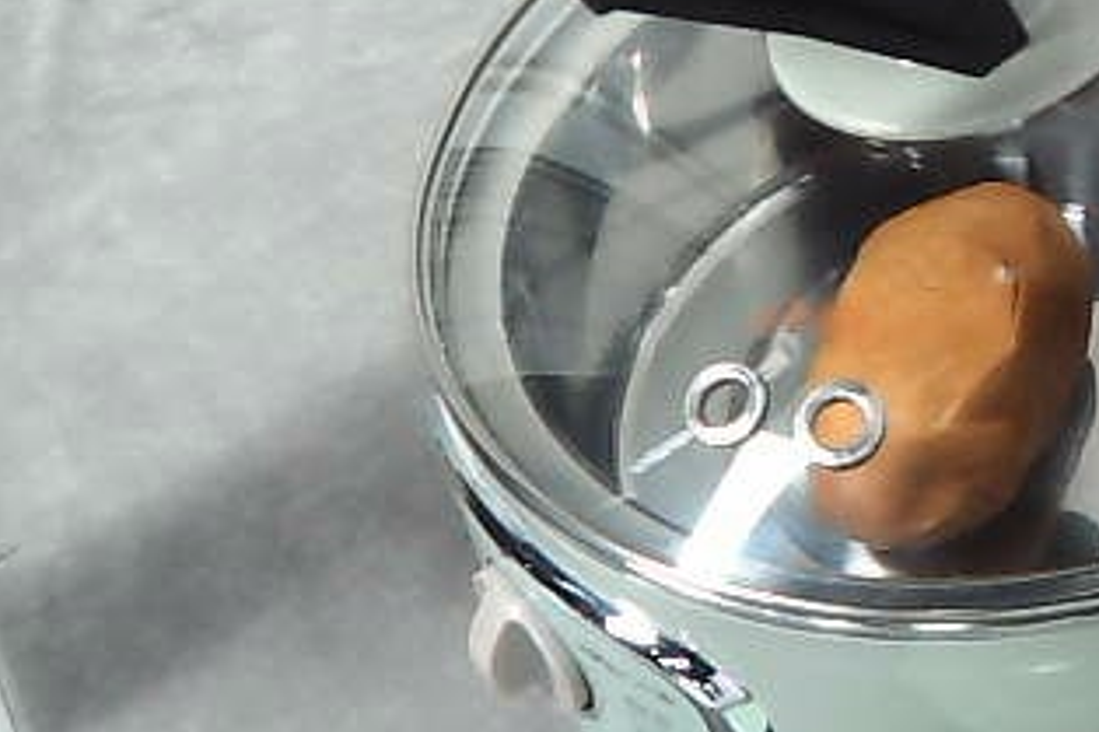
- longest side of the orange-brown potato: 8.7 centimeters
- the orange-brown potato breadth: 5.8 centimeters
